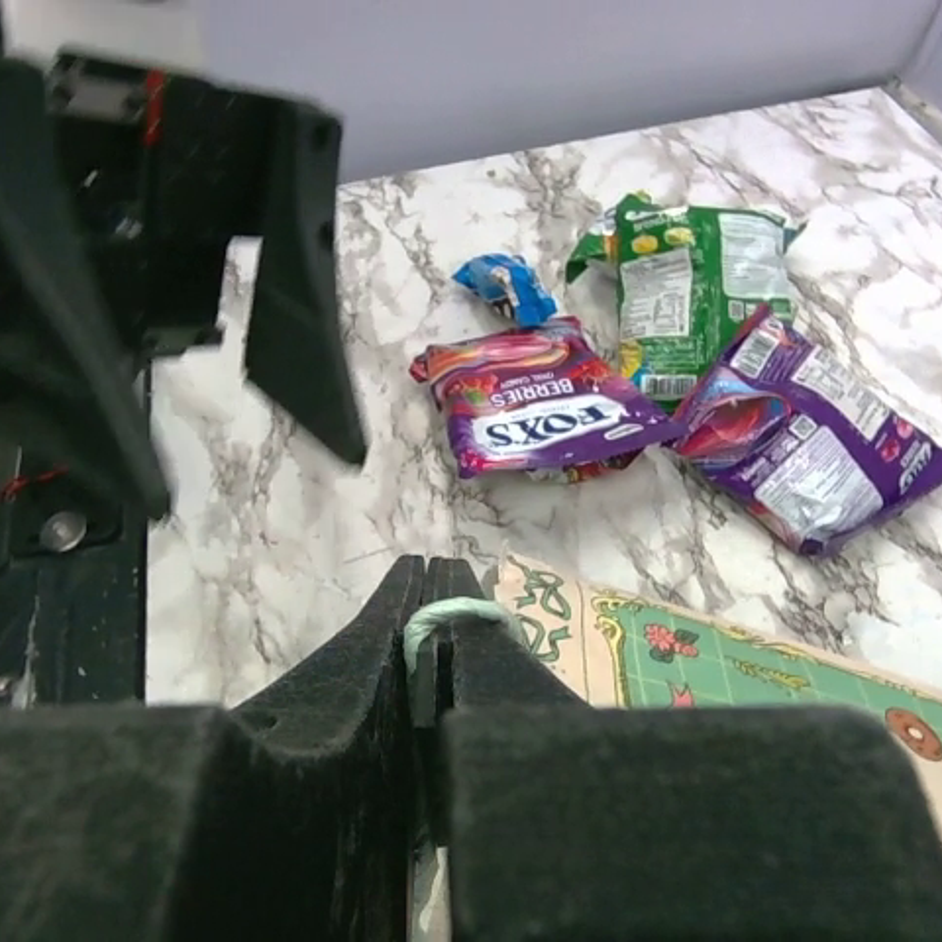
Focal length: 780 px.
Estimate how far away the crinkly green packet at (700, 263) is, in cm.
51.4
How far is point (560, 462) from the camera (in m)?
0.44
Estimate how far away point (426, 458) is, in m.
0.52
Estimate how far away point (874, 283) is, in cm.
58.7
